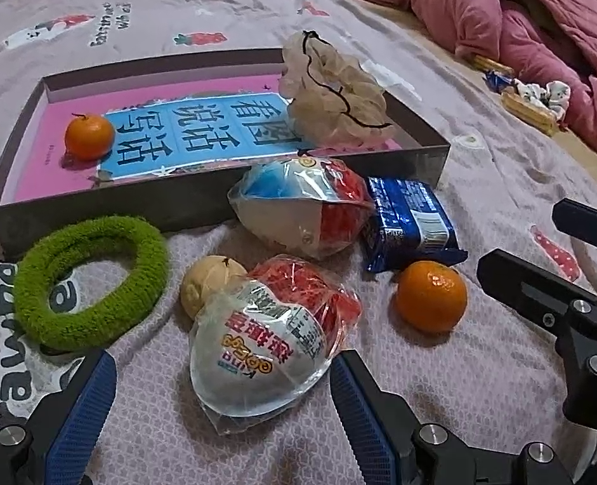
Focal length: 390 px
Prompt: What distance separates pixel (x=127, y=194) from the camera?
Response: about 7.3 inches

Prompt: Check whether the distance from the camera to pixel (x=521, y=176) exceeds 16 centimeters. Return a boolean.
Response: true

